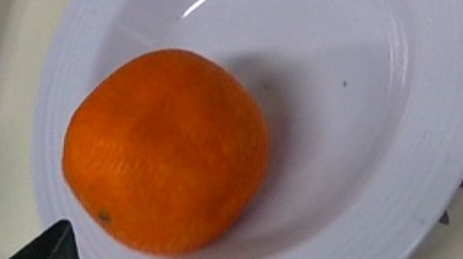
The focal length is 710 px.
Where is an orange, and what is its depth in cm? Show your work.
Pixel: (165, 142)
Edges: (98, 222), (238, 82)
Size in pixels = √((238 − 98)² + (222 − 82)²) = 198 px
Actual size ≈ 7.3 cm
Depth = focal length × actual size / size in pixels = 710 × 7.3 / 198 = 26.2 cm
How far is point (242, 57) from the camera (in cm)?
33.1
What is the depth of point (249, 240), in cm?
27.6
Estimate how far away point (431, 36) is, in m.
0.256
